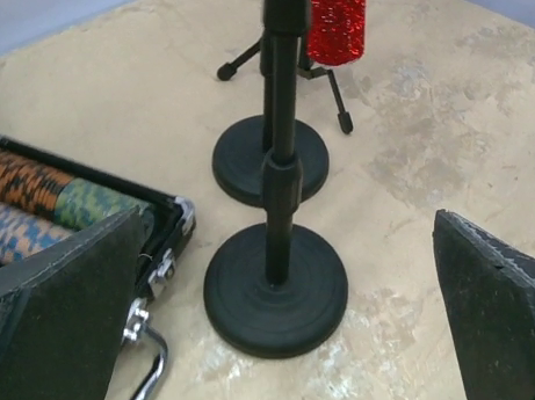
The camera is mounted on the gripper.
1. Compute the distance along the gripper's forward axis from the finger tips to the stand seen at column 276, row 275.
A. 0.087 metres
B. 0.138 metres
A
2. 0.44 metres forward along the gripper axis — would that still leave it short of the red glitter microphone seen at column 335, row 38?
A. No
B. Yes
A
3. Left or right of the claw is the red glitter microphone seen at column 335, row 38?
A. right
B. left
A
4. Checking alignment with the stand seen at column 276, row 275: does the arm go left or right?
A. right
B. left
B
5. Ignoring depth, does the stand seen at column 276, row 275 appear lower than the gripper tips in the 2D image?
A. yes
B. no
A
